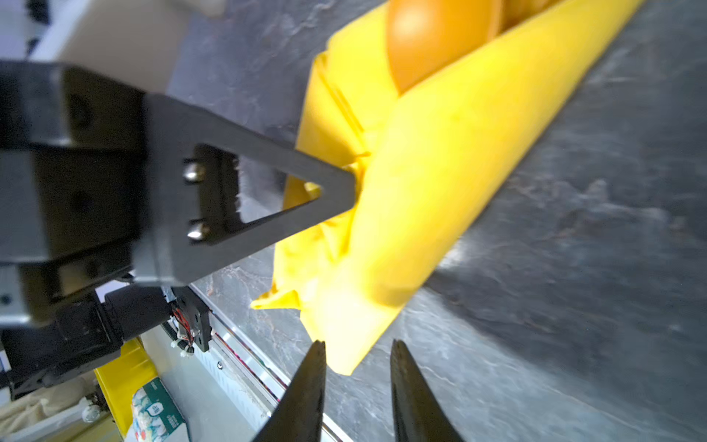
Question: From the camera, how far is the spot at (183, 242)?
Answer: 9.3cm or so.

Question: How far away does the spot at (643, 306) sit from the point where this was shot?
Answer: That's 7.3cm.

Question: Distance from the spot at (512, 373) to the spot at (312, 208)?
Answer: Around 10.4cm, point to point.

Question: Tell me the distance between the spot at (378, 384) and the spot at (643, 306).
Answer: They're about 12.6cm apart.

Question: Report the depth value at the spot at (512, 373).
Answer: About 10.1cm.

